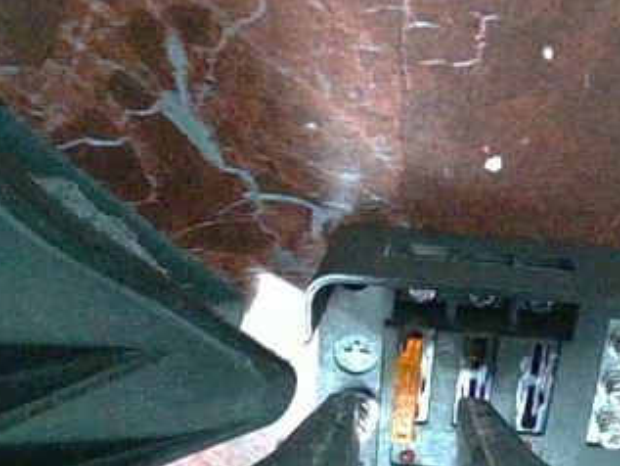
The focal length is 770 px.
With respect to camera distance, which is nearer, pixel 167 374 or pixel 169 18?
pixel 167 374

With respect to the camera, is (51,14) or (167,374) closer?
(167,374)

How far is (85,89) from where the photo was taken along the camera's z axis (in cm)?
17.5

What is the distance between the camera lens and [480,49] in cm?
15.6

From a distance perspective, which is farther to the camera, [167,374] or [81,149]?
[81,149]

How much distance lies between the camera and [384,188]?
0.556 ft

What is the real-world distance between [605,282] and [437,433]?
48 millimetres

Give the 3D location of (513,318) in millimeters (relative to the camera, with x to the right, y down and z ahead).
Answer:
(40, 17, 148)

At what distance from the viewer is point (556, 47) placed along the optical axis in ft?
0.503

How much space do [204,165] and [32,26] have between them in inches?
1.73

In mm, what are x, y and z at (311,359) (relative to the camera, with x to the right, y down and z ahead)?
(1, 31, 186)

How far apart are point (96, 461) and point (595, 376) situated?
95mm

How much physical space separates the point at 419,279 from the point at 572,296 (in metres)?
0.028

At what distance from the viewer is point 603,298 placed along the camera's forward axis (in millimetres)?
133

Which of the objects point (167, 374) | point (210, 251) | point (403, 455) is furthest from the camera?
point (210, 251)

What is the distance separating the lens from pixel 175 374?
14.0cm

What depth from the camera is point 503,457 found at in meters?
0.102

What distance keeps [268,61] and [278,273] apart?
0.047 m

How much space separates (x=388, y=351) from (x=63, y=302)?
6.3 cm

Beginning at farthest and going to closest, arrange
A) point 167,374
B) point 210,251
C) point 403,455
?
point 210,251
point 403,455
point 167,374

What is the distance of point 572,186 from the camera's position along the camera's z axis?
0.161 m

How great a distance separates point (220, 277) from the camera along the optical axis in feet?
0.542

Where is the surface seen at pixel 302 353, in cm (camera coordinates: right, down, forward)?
(-0.2, 2.9, 18.6)
